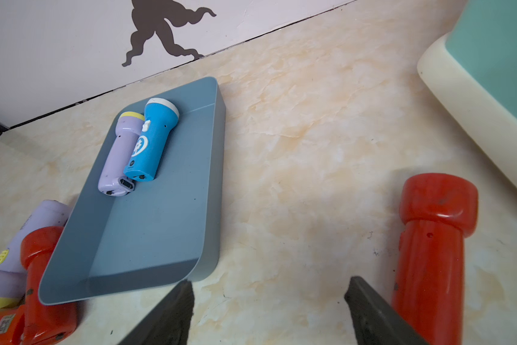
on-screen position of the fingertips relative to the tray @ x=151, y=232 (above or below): below
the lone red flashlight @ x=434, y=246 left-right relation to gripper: right
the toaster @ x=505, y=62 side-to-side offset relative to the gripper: 163 millimetres right
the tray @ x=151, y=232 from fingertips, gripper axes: 150 millimetres left, then 81 millimetres down, then 132 millimetres forward
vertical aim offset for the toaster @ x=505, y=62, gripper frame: 91 millimetres up
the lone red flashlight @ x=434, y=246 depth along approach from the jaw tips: 41 millimetres
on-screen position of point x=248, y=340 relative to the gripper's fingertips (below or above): below
